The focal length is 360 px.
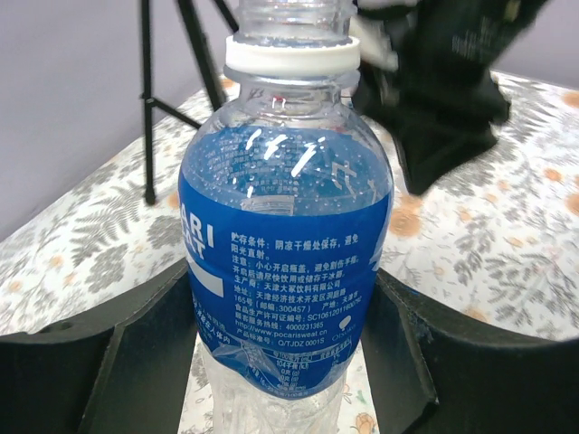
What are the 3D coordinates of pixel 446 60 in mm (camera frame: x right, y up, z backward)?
(91, 88, -194)

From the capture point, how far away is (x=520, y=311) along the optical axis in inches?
14.46

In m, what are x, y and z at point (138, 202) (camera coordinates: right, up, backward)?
(-0.218, 0.028, -0.537)

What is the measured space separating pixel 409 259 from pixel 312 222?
0.373 metres

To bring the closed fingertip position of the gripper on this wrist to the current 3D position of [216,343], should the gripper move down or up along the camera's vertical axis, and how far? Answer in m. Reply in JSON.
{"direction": "down", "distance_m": 0.021}

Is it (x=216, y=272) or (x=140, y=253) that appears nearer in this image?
(x=216, y=272)

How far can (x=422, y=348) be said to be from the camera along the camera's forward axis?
7.5 centimetres

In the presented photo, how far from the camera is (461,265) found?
0.407 meters

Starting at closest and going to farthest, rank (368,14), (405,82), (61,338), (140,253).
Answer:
(61,338) → (405,82) → (368,14) → (140,253)

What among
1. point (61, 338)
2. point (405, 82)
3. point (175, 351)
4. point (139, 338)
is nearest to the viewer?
point (61, 338)

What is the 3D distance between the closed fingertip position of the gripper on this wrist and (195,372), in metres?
0.283

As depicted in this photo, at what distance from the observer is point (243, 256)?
85 mm

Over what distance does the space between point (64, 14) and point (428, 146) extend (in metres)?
0.518

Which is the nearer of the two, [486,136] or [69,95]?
[486,136]

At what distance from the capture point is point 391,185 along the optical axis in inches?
3.89

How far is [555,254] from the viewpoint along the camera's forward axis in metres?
0.399

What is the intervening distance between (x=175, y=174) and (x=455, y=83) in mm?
449

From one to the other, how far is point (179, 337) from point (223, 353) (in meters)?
0.015

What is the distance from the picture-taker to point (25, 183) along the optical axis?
0.530 meters

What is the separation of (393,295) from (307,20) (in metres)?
0.073

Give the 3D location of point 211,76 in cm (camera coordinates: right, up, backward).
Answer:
(-9.3, 18.8, -46.3)

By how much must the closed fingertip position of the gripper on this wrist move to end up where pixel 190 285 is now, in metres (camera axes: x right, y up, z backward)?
(-0.030, -0.004, 0.029)

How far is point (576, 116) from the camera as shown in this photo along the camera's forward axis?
0.521m

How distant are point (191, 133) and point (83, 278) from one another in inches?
11.59

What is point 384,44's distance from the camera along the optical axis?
0.666 feet

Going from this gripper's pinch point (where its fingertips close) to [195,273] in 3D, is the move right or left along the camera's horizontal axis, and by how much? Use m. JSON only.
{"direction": "left", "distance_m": 0.024}
